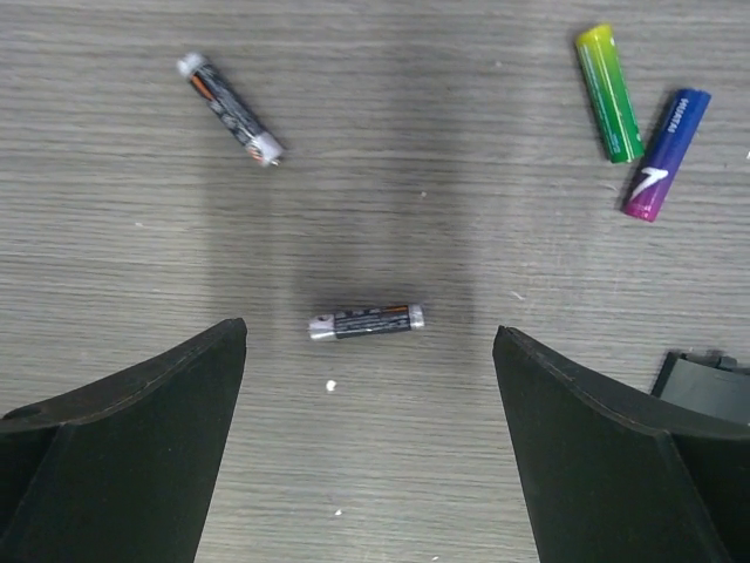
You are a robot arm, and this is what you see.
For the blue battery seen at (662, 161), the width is 0.010 m.
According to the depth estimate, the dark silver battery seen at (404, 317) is 0.170 m from the camera.
